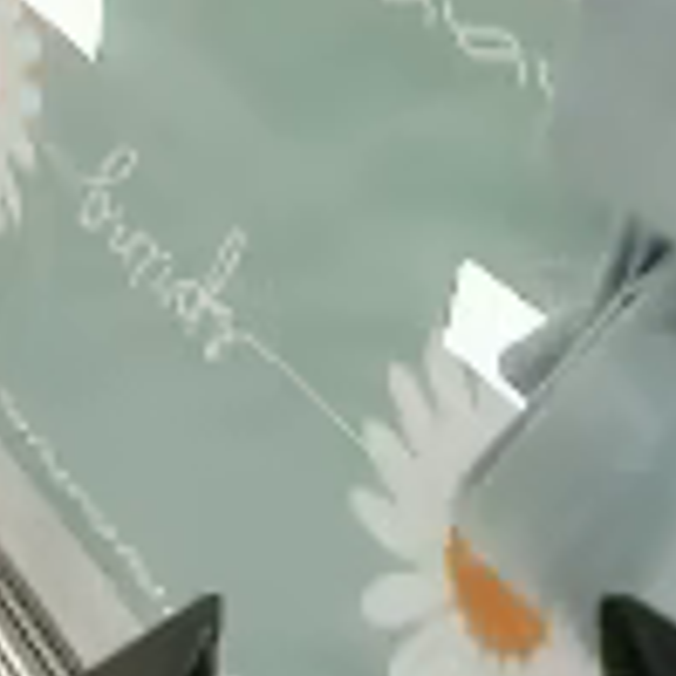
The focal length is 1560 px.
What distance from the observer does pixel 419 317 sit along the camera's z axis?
386mm

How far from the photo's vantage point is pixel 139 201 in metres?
0.508

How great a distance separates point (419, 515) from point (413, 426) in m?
0.023

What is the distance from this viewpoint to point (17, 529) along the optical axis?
25.81 inches

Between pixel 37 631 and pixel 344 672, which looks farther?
pixel 37 631

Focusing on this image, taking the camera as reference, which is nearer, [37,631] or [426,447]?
[426,447]

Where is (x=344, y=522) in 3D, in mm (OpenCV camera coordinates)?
(2, 51, 435)

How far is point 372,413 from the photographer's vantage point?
413mm

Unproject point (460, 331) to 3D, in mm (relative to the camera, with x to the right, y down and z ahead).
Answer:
(29, -2, 373)

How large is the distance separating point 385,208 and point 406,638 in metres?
0.117

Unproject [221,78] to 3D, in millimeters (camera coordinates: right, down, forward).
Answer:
(-33, -74, 448)

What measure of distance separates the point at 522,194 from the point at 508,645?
112 mm

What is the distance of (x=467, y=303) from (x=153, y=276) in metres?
0.167

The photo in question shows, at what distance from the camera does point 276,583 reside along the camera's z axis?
475 millimetres

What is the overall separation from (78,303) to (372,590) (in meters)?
0.188

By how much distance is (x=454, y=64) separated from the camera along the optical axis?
1.169 feet

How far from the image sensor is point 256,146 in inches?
17.29

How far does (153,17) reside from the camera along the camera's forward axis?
47.6cm

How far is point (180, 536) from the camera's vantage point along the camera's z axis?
526 millimetres

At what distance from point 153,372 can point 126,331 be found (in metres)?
0.021
